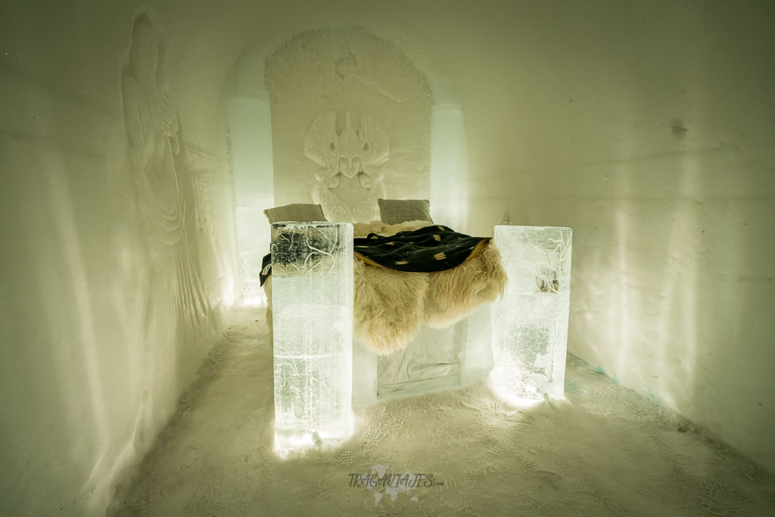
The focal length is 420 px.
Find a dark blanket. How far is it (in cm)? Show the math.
Location: (411, 250)
Opposite edges: (262, 263), (488, 241)
Apparent size = √((488 − 262)² + (263 − 241)²) = 227 px
Actual size ≈ 149.1 cm
Distance = focal length × actual size ÷ apparent size = 420 × 149.1 ÷ 227 = 275.9 cm
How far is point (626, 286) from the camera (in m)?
2.802
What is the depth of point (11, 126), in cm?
148.7
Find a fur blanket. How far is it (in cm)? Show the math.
Location: (415, 293)
Opposite edges: (268, 321), (505, 277)
Apparent size = √((505 − 268)² + (321 − 277)²) = 241 px
Actual size ≈ 147.4 cm
Distance = focal length × actual size ÷ apparent size = 420 × 147.4 ÷ 241 = 256.9 cm
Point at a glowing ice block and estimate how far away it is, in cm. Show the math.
Location: (312, 332)
Opposite edges: (310, 444), (313, 222)
Apparent size = √((313 − 310)² + (444 − 222)²) = 222 px
Actual size ≈ 114.9 cm
Distance = focal length × actual size ÷ apparent size = 420 × 114.9 ÷ 222 = 217.4 cm
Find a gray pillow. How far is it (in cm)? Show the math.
Location: (295, 213)
Opposite edges: (263, 214), (322, 213)
Apparent size = √((322 − 263)² + (214 − 213)²) = 59 px
Actual size ≈ 60.9 cm
Distance = focal length × actual size ÷ apparent size = 420 × 60.9 ÷ 59 = 433.5 cm
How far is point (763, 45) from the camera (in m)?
2.008
